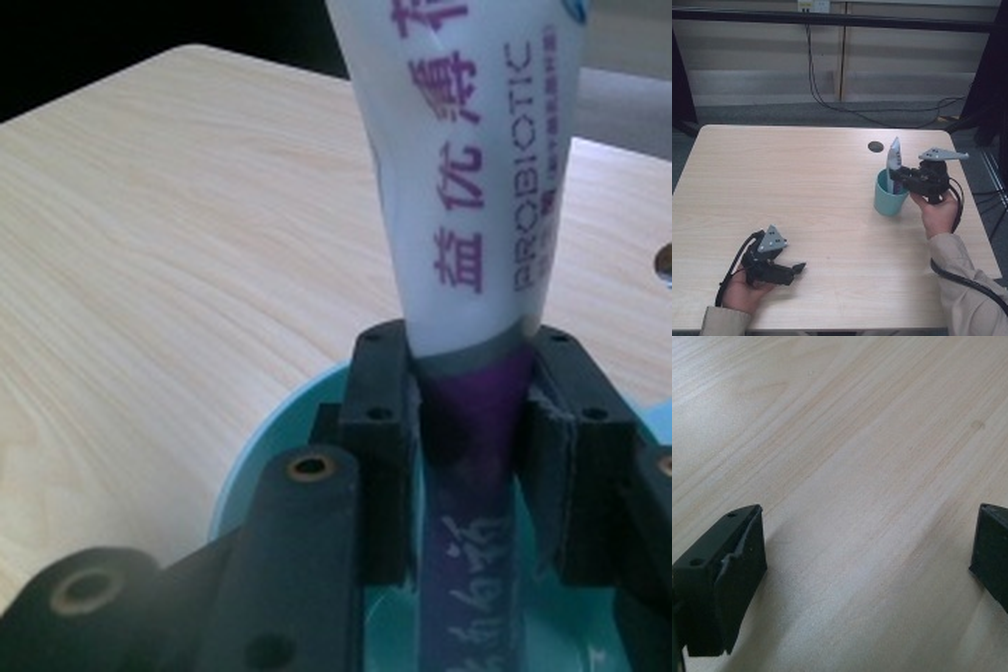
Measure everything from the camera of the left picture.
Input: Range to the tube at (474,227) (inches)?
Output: 3.0
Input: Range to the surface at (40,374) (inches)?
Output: 12.3
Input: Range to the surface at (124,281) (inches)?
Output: 14.1
